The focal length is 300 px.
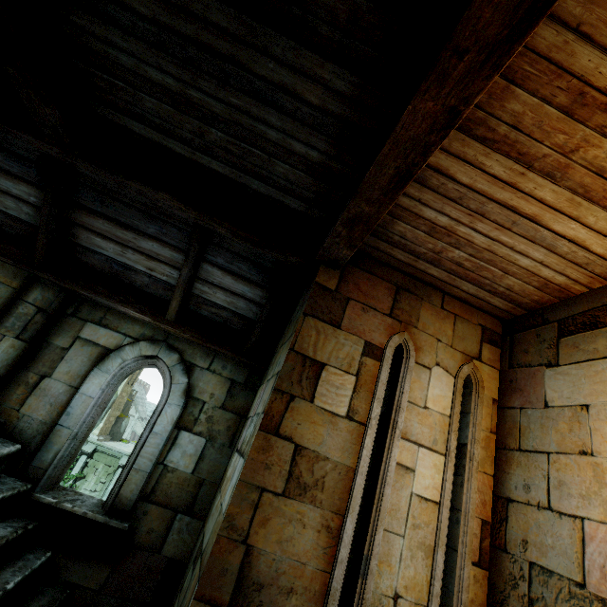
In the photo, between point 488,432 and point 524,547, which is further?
point 488,432

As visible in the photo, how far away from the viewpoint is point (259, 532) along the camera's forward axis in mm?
2559

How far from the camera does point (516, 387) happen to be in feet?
11.4

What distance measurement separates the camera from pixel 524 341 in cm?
363

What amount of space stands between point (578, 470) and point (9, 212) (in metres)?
7.02

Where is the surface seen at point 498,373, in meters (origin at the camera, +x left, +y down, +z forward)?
(-2.44, 0.87, 3.79)

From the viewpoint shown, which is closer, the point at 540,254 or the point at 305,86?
the point at 305,86

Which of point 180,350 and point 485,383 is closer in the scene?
point 485,383

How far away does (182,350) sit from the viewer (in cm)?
460

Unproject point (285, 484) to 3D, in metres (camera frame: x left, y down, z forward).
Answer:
(0.17, 1.63, 2.74)

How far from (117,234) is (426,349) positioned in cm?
430

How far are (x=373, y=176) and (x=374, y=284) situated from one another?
159cm

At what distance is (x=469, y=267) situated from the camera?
346 centimetres

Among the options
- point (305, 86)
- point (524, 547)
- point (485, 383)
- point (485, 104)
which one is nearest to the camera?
point (485, 104)

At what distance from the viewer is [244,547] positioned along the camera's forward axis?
2.49 meters

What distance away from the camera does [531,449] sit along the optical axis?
119 inches

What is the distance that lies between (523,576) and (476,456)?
958 mm

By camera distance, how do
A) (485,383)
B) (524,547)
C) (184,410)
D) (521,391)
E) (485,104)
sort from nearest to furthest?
(485,104)
(524,547)
(521,391)
(485,383)
(184,410)

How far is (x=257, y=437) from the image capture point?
2812mm

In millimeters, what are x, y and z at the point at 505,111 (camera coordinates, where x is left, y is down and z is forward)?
(-1379, -1308, 2066)

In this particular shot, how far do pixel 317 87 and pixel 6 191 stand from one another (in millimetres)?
4353

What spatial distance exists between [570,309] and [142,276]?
529cm

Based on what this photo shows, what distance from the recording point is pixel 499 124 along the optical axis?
7.04 ft
